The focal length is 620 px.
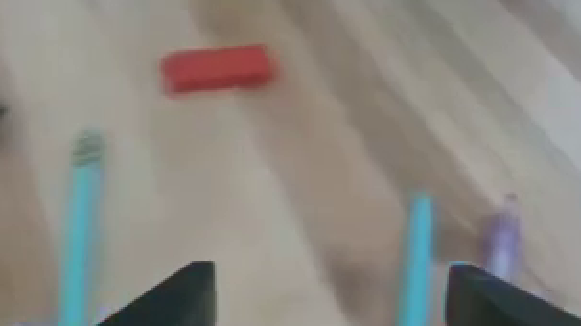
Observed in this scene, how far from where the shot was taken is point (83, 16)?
11.88 inches

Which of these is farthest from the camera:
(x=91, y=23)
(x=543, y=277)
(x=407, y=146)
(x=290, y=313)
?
(x=91, y=23)

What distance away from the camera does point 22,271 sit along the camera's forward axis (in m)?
0.204

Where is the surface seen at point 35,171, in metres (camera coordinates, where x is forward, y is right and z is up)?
(0.233, -0.097, -0.003)

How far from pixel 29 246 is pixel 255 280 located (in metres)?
0.079

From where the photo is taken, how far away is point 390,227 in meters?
0.239

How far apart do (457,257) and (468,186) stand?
38mm

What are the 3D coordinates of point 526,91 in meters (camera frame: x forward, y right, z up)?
(0.310, 0.116, 0.035)

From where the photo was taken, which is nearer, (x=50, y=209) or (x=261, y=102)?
(x=50, y=209)

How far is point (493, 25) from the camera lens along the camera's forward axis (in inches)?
13.61

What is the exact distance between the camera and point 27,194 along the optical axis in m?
0.225

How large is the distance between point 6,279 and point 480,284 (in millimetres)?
163

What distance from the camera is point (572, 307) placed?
0.739 ft

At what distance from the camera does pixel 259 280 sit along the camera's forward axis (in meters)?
0.215

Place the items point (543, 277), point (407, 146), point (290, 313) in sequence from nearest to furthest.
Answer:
point (290, 313) < point (543, 277) < point (407, 146)

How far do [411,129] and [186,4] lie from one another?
13.2 centimetres

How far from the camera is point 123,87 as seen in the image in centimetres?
27.1

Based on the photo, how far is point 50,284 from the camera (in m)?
0.202

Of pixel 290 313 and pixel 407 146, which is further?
pixel 407 146

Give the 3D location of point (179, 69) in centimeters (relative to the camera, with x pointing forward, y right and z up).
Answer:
(27.6, -5.0, 4.1)

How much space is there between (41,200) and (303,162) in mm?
102

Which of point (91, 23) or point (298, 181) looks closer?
point (298, 181)

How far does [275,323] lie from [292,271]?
21 millimetres
